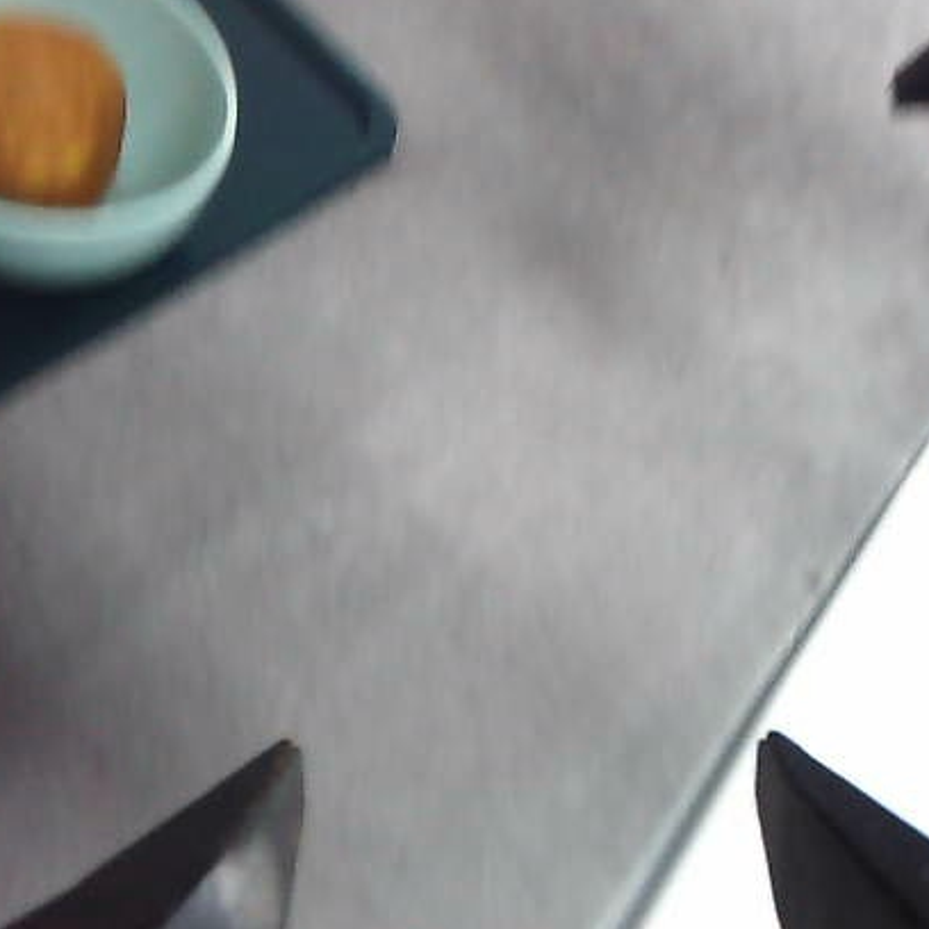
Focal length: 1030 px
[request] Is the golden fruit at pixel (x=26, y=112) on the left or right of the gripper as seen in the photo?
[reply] Left
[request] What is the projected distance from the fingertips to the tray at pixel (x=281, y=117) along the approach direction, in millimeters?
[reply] Around 344 millimeters
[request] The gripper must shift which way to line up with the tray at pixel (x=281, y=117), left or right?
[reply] Left
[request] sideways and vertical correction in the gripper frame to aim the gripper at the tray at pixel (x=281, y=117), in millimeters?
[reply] Left by 103 millimeters and up by 76 millimeters
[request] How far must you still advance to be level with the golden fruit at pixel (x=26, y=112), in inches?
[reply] Around 9.2 inches
